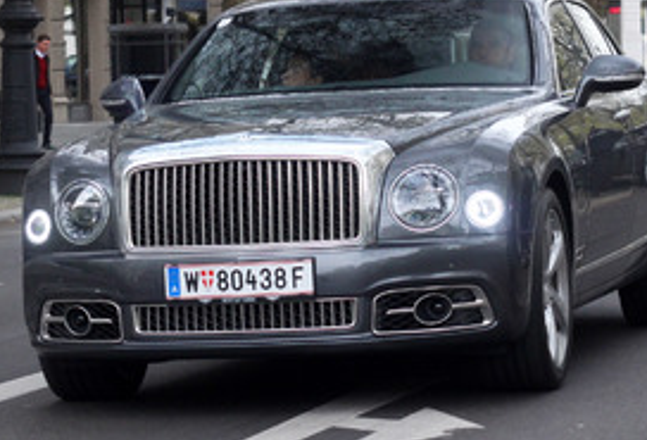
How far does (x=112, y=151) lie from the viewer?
31.0ft

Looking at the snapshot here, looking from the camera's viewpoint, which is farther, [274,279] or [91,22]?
[91,22]

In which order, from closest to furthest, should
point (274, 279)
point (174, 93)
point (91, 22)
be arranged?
point (274, 279)
point (174, 93)
point (91, 22)

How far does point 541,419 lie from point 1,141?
17.8 meters

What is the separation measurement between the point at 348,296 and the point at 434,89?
1.74m

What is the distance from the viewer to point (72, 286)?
9319 millimetres

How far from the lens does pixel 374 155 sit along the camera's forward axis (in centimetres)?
914

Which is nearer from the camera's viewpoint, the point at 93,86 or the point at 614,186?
the point at 614,186

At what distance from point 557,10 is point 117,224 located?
3013 millimetres

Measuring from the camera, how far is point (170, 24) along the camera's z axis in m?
55.8

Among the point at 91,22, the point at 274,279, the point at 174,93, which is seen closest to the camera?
the point at 274,279

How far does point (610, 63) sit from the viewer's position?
1082 centimetres

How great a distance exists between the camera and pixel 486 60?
10793 mm

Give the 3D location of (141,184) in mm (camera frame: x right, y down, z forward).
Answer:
(-644, -126, 9251)

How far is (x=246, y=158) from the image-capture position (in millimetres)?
9128

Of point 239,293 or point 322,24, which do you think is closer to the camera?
point 239,293

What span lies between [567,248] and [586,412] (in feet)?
3.13

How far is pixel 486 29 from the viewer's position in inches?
430

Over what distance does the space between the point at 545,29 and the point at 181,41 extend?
45663 mm

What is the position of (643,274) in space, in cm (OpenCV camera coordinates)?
(146, 25, 1193)

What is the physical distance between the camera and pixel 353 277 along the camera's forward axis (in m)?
9.05

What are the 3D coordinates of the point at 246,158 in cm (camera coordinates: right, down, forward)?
(-27, -22, 913)

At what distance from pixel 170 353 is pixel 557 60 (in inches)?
102
